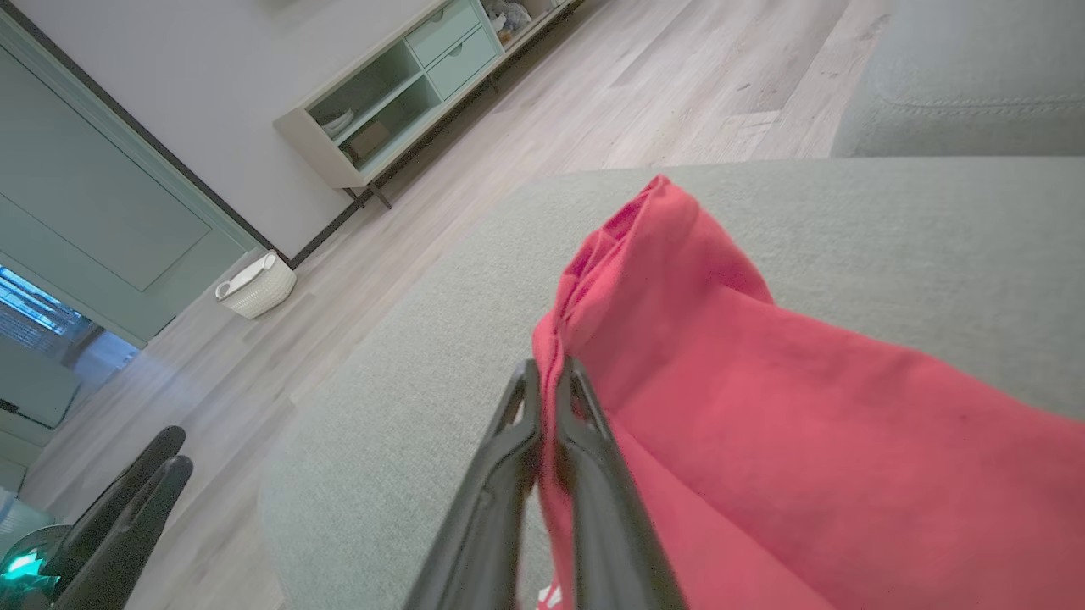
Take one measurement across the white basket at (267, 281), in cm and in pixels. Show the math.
Physical span ~ 30.8 cm
Opposite edges: (228, 307), (289, 268)
Span in pixels = sqrt((289 - 228)**2 + (307 - 268)**2) = 72 px
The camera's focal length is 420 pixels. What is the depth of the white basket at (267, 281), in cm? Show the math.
Distance = focal length * physical span / span in pixels = 420 * 30.8 / 72 = 179.7 cm
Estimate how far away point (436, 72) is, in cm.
185.0
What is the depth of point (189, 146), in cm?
166.5
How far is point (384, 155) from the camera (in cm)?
181.6
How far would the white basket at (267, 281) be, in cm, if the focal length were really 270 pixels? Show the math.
Distance = focal length * physical span / span in pixels = 270 * 30.8 / 72 = 115.5 cm
